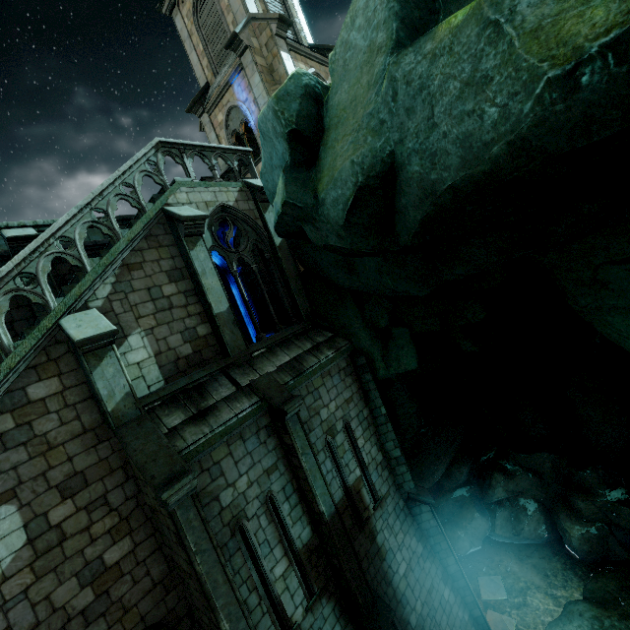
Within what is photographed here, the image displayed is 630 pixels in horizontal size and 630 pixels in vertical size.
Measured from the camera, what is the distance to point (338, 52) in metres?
5.48

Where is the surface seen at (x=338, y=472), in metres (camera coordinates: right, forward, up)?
(0.74, 10.02, -5.00)

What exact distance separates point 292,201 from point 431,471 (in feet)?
47.4

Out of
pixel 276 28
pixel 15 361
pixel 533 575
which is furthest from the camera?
pixel 533 575

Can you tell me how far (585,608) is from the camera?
859cm

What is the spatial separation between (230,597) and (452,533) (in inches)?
602

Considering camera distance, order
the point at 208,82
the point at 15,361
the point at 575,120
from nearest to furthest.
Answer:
the point at 575,120, the point at 15,361, the point at 208,82

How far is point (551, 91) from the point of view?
262 cm

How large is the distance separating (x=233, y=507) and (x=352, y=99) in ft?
28.3

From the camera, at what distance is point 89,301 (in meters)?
7.12

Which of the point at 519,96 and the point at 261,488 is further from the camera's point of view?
the point at 261,488

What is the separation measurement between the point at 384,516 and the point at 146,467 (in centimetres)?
828

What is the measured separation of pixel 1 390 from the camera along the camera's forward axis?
5.82 m

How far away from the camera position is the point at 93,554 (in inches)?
244

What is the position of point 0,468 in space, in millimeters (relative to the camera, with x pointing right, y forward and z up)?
(-5608, 5617, -2730)

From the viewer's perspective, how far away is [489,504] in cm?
1722

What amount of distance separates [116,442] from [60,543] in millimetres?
1851

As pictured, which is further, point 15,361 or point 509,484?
point 509,484

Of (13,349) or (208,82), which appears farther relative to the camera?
(208,82)

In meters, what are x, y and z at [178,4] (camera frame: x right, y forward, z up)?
(-7.28, 16.81, 16.58)

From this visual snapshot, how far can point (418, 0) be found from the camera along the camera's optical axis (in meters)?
4.30

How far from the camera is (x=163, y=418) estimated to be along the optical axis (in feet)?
23.0

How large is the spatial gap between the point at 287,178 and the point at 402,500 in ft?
37.8
